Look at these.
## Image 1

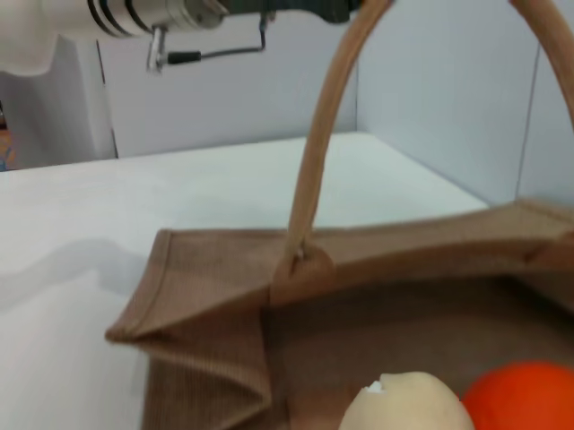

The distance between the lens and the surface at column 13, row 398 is 36 cm.
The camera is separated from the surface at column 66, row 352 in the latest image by 40 cm.
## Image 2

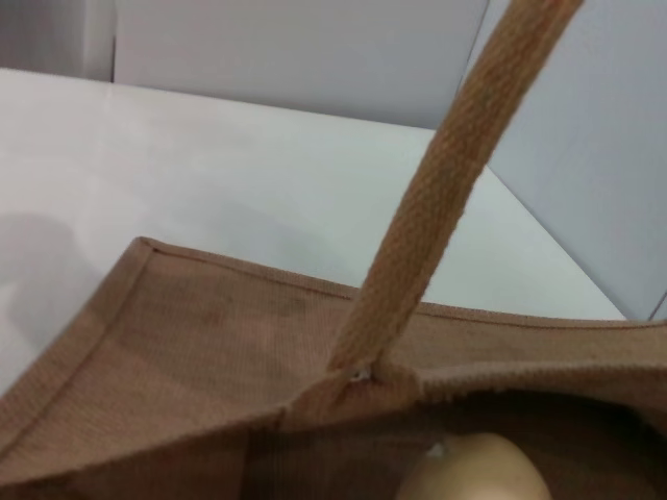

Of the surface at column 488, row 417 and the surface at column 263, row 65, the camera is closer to the surface at column 488, row 417.
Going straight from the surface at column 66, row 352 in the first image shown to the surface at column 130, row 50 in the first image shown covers 48 cm.
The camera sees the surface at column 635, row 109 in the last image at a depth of 50 cm.
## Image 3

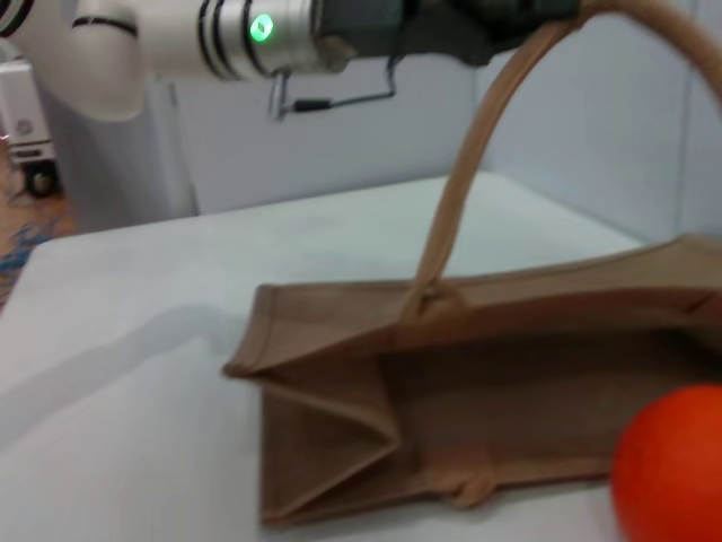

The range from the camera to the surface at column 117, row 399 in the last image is 48 cm.
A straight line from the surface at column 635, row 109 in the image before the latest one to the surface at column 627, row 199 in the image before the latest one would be 7 cm long.
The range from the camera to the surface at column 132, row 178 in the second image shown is 48 cm.
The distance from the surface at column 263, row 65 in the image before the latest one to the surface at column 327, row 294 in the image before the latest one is 36 cm.
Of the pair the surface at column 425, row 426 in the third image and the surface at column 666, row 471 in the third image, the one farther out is the surface at column 425, row 426 in the third image.
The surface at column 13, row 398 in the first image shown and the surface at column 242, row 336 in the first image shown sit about 15 cm from each other.
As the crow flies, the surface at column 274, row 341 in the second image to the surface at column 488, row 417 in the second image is 12 cm.
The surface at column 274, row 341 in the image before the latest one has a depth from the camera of 34 cm.
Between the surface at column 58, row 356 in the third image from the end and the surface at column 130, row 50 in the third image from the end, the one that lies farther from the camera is the surface at column 130, row 50 in the third image from the end.
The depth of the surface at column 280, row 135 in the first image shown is 86 cm.
